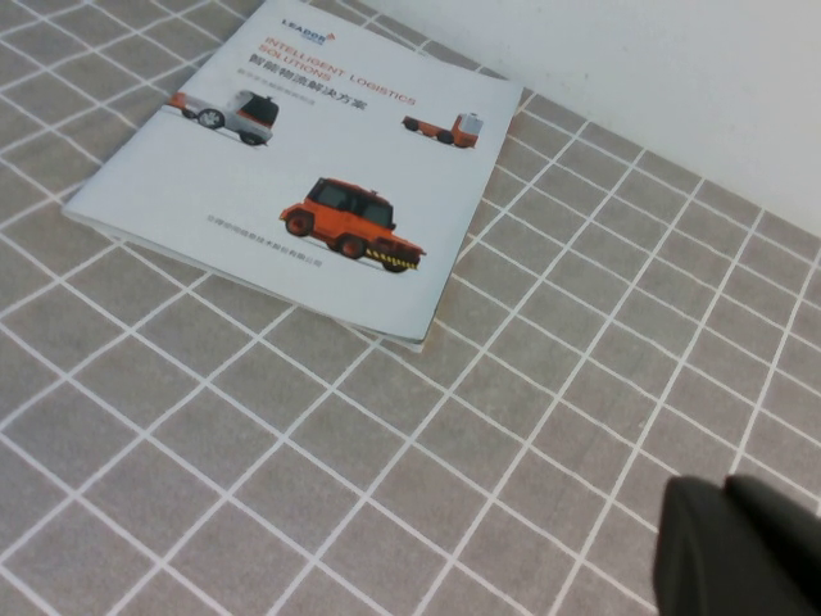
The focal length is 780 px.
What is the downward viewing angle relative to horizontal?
About 47°.

